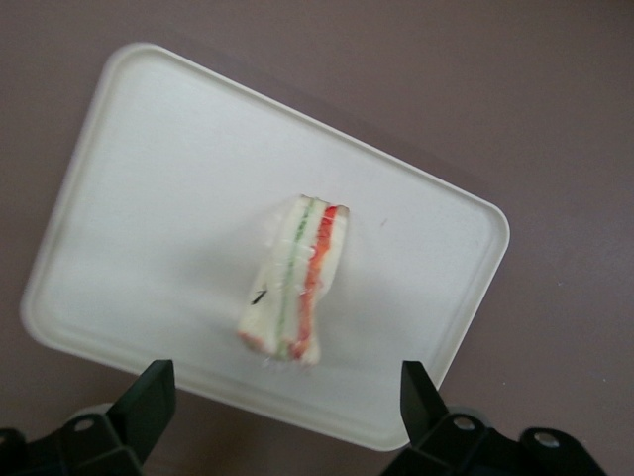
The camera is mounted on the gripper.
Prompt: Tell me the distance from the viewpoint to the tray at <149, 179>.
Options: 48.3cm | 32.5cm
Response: 32.5cm

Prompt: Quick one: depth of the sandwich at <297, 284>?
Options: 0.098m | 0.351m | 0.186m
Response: 0.351m

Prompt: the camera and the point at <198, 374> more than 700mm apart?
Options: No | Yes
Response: No

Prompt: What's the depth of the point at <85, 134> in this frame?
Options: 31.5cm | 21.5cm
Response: 31.5cm

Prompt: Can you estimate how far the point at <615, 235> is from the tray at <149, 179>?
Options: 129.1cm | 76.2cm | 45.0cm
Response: 45.0cm

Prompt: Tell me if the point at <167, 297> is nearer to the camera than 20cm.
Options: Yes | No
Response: No

